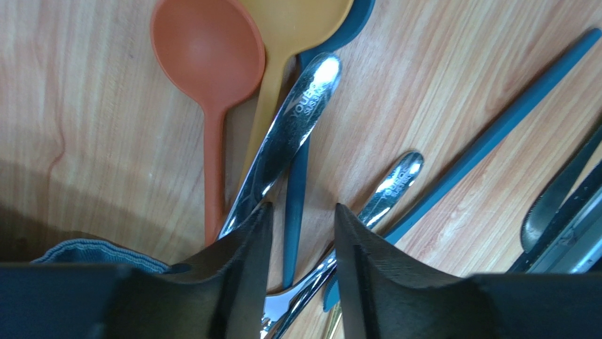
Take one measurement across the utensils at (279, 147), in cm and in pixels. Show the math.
Real span ≈ 1.5 cm
Opposite edges: (264, 139), (294, 156)
Span in pixels = sqrt((294 - 264)^2 + (156 - 139)^2) = 34 px
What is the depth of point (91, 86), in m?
0.123
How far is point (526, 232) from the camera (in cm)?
17.4
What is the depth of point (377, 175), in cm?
15.1
